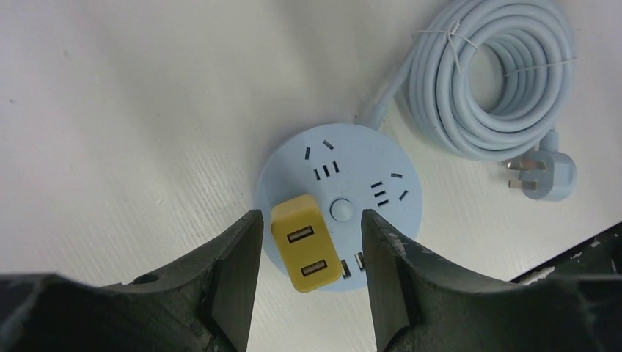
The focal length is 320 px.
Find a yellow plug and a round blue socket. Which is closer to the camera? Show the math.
Yellow plug: pixel (298, 229), depth ≈ 14.8 cm
Round blue socket: pixel (342, 164), depth ≈ 19.4 cm
Comparison: 14.8 < 19.4
Closer to the camera: yellow plug
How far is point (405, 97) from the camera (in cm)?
22.5
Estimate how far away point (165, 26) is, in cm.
19.7
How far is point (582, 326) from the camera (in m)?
0.032
